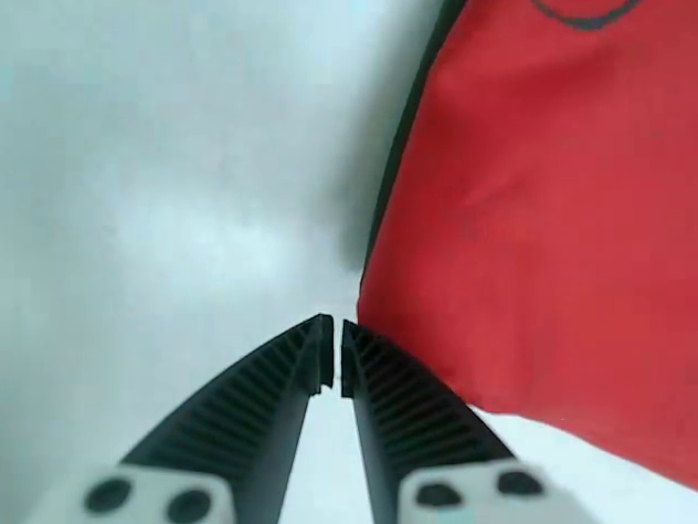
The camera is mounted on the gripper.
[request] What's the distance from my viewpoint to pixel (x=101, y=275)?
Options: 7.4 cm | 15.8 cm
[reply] 15.8 cm
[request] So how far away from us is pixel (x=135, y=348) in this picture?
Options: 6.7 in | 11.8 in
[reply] 6.7 in
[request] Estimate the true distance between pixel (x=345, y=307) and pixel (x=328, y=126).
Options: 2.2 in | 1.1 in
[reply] 2.2 in
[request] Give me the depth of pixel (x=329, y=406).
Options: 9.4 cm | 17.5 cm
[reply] 17.5 cm
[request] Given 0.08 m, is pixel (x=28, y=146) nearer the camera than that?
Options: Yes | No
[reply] No
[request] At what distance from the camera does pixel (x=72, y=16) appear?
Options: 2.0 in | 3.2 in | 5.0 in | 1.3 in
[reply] 5.0 in
